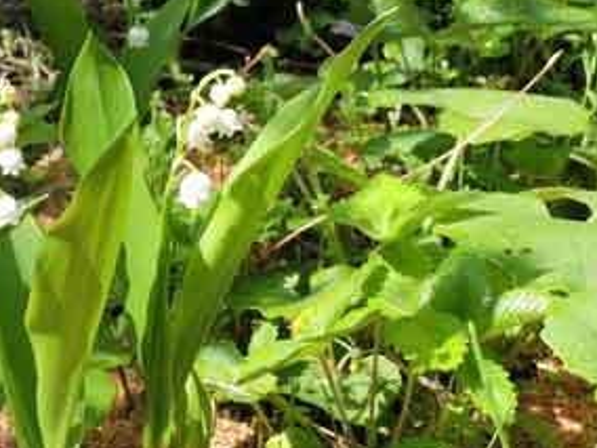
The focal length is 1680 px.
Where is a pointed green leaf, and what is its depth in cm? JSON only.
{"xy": [251, 202], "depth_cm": 48.8}
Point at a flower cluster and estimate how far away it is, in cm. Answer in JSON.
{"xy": [3, 158], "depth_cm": 50.2}
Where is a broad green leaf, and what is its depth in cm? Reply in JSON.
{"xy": [80, 245], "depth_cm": 47.1}
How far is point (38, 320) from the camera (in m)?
0.483
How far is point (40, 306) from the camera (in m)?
0.479
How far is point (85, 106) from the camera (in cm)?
52.9
